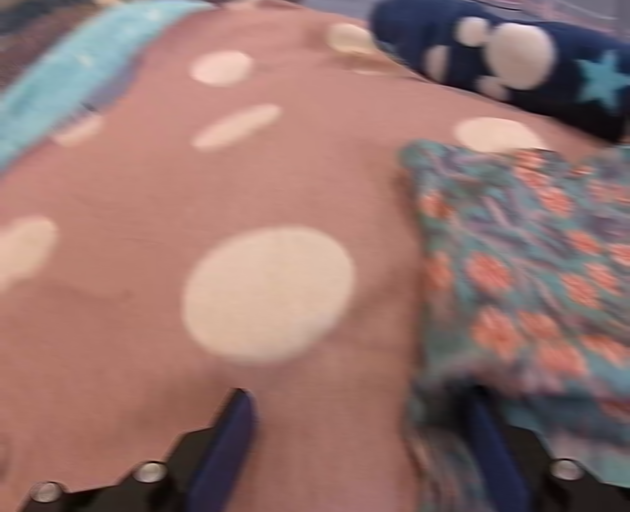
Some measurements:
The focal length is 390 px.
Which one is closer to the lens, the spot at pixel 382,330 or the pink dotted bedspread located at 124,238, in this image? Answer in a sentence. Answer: The closer one is the spot at pixel 382,330.
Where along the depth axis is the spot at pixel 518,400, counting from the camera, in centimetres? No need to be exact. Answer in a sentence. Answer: The depth is 10 cm.
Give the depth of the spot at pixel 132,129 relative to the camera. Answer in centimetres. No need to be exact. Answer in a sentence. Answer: I'd say 31 cm.
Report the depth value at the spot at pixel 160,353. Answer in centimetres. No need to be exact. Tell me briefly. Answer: Looks like 13 cm.
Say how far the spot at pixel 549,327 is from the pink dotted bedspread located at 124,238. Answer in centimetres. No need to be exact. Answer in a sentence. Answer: I get 20 cm.
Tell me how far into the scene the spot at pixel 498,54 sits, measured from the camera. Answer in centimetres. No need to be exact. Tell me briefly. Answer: Maybe 28 cm.
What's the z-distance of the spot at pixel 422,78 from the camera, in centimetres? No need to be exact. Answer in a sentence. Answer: I'd say 35 cm.
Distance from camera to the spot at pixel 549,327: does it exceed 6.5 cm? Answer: yep
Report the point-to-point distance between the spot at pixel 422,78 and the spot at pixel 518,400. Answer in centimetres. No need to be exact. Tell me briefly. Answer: About 34 cm.
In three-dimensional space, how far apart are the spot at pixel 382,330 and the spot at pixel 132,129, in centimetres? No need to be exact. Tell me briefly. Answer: Around 30 cm.
